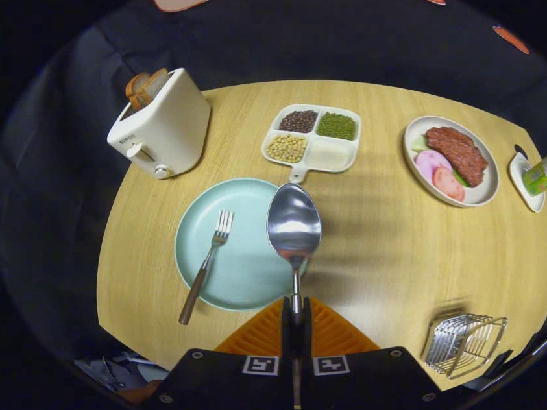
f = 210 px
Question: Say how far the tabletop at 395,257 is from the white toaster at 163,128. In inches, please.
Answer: 16.1

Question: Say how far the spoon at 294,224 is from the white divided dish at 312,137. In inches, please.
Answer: 9.8

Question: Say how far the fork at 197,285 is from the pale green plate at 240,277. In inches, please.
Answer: 2.5

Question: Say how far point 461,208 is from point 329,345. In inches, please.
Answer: 12.9

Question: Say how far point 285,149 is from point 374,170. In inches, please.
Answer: 6.0

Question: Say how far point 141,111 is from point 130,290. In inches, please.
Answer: 14.9

